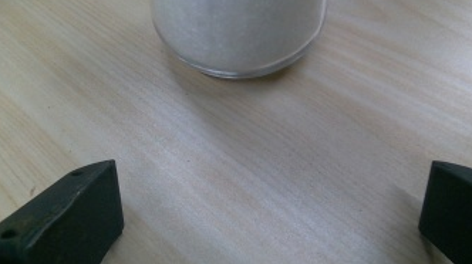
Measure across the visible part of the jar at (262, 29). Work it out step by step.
Real size ≈ 7.8 cm
Edge pixels: (157, 29), (319, 29)
Size in pixels = 319 − 157 = 162 px
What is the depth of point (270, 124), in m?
0.149
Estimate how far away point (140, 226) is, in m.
0.125
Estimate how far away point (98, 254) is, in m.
0.083
